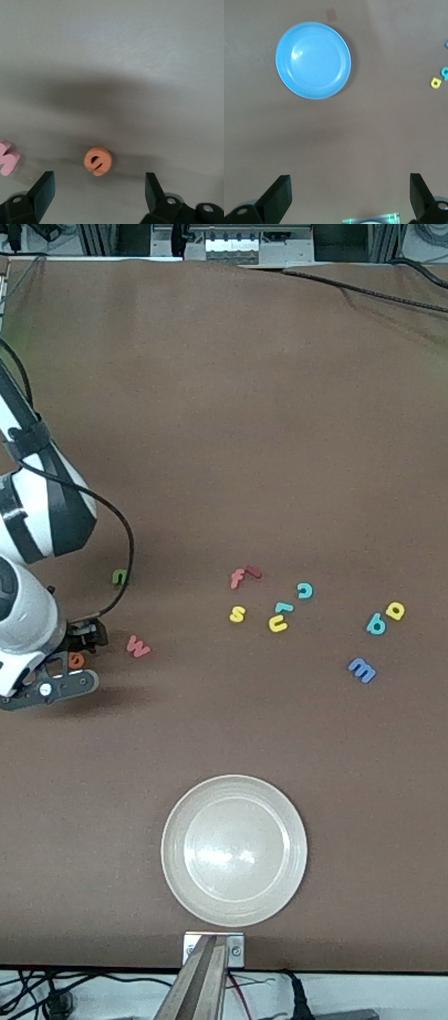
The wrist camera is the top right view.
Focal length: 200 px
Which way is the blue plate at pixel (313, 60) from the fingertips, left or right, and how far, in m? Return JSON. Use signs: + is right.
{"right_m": -0.128}
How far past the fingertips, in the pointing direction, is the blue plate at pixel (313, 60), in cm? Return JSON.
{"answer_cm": 38.9}
